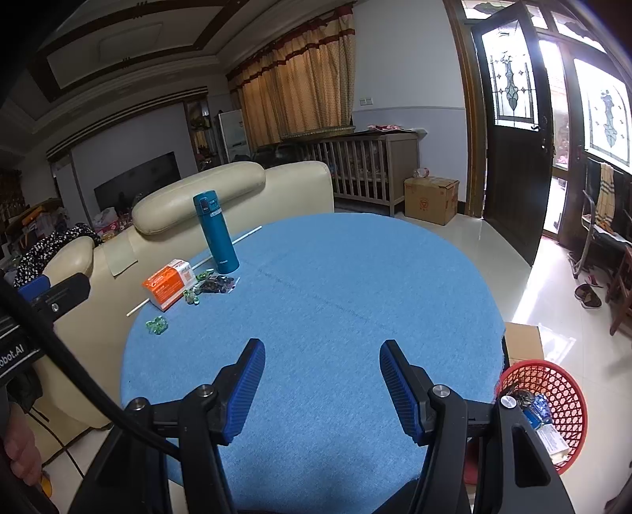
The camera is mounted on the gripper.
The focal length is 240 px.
Report the depth value at the point at (208,125).
A: 11.9 ft
B: 2.8 ft
C: 4.5 ft
D: 7.3 ft
-> A: 11.9 ft
Which of the point at (198,252) and the point at (341,435) is at the front, depth-wise?
A: the point at (198,252)
B: the point at (341,435)
-> B: the point at (341,435)
Give me the depth of the point at (487,102).
A: 16.6 ft
B: 8.6 ft
C: 4.5 ft
-> C: 4.5 ft
From the viewpoint of this shot, is the point at (383,443) under 0.5 ft away?
A: No
B: Yes
-> A: No
Do you think the point at (510,151) or the point at (412,200) is closer to the camera?
A: the point at (510,151)
B: the point at (412,200)
-> A: the point at (510,151)
Estimate the true distance between the point at (510,151) and the point at (487,102).
A: 1.8 ft
B: 0.5 ft
C: 0.9 ft
-> A: 1.8 ft
What's the length of the vector from the point at (208,125) to the point at (383,443)?
A: 16.9 ft
B: 33.3 ft
C: 8.6 ft
-> A: 16.9 ft
How far does the point at (341,435) sit from the point at (198,252)?
A: 1.2 ft
B: 2.5 ft
C: 5.1 ft
D: 10.3 ft
-> B: 2.5 ft
